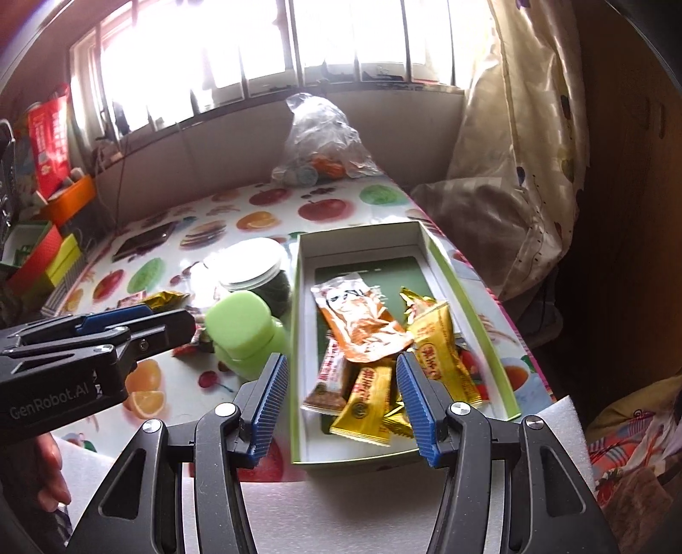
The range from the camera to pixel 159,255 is 39.2 cm.
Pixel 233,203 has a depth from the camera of 51.0 cm.
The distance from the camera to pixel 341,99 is 52.1 cm.
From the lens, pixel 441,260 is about 24.9 cm away.
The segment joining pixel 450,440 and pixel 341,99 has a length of 68.6 cm.
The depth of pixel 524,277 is 46.9 cm.
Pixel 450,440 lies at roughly 6.6 cm from the camera.
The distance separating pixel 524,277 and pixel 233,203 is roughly 64.9 cm.
